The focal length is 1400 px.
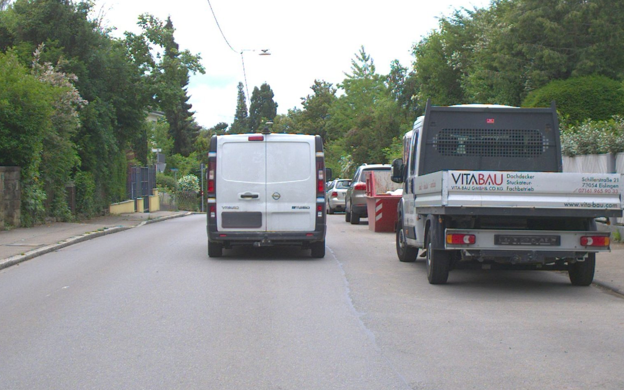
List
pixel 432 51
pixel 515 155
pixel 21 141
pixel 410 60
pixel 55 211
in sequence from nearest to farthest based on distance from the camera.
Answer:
pixel 515 155 → pixel 21 141 → pixel 55 211 → pixel 432 51 → pixel 410 60

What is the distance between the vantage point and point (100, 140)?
4362 centimetres

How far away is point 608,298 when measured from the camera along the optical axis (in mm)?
15644

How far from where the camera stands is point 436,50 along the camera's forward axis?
4454 centimetres

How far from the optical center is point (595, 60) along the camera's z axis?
106 feet

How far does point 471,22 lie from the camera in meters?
39.4

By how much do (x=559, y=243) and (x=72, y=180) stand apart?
77.9ft

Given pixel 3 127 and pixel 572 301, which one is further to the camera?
pixel 3 127

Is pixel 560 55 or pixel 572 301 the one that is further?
pixel 560 55

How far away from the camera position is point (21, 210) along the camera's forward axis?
3201 centimetres

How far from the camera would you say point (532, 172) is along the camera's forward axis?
52.1ft

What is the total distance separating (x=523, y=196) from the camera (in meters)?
15.9

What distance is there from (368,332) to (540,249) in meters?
4.62

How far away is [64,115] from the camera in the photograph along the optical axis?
117 ft

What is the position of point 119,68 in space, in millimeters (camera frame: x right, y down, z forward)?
(-6299, -4111, 45657)

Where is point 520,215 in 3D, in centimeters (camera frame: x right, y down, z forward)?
(242, 23, 1636)

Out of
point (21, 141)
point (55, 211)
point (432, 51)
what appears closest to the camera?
point (21, 141)

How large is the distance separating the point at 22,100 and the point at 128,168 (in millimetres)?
20429

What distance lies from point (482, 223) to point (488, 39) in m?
22.1

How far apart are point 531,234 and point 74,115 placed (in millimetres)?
22253

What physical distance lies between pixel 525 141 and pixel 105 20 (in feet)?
95.0

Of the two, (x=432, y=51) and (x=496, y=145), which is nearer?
(x=496, y=145)

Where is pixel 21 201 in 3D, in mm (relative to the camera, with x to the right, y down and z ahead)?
(-6652, 146, 32006)
